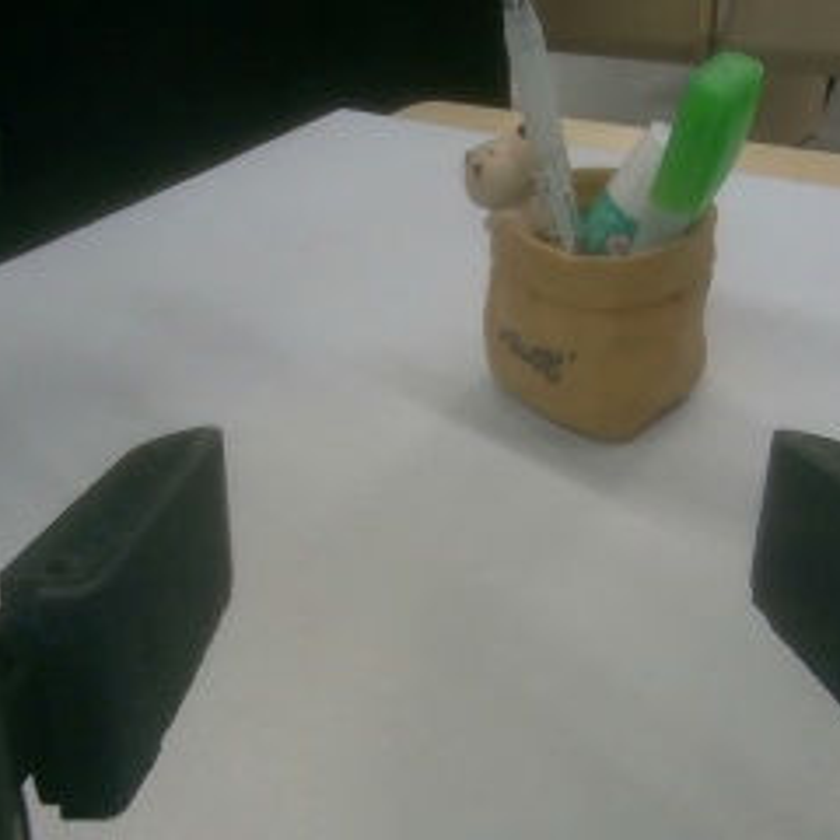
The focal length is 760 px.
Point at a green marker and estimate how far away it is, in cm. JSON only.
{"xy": [726, 85], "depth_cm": 20.2}
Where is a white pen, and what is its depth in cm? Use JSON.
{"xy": [523, 43], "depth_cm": 23.2}
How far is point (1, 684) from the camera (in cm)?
6.2
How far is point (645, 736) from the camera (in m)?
0.195
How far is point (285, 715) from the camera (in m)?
0.215
